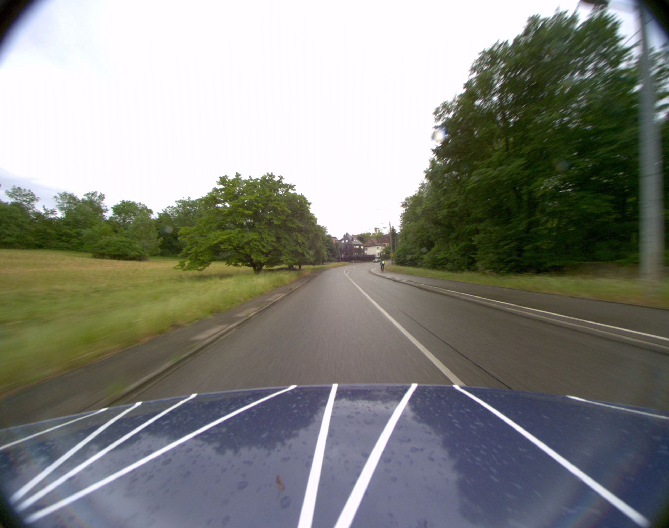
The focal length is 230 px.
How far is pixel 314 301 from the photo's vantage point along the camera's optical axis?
417 inches

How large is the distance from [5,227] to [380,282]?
231 feet

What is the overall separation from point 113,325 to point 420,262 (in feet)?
125

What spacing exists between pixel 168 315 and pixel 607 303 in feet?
40.8

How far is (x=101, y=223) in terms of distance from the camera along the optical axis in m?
49.6

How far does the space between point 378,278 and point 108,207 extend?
84.8 metres

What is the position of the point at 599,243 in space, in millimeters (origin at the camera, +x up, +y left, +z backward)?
(1324, -15137, -13482)

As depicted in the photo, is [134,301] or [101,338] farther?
[134,301]

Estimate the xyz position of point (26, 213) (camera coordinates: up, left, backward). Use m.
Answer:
(11.96, 69.83, -53.00)

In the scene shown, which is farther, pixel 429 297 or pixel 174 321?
pixel 429 297

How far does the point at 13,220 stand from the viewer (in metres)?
44.8

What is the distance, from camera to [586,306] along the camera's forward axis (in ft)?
23.3

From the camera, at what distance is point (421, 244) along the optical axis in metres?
39.3

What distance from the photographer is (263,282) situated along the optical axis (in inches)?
539

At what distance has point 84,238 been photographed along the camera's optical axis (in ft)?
152

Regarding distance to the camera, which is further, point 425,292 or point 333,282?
point 333,282

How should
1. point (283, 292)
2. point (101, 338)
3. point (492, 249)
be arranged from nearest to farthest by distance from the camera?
point (101, 338), point (283, 292), point (492, 249)

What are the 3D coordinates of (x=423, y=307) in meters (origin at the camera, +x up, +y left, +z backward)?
(-1.53, -3.26, -8.70)

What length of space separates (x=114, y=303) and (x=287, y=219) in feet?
59.7

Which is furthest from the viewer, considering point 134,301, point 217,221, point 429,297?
point 217,221

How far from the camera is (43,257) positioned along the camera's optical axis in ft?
118

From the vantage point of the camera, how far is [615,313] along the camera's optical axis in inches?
243

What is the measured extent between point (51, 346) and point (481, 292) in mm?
13694
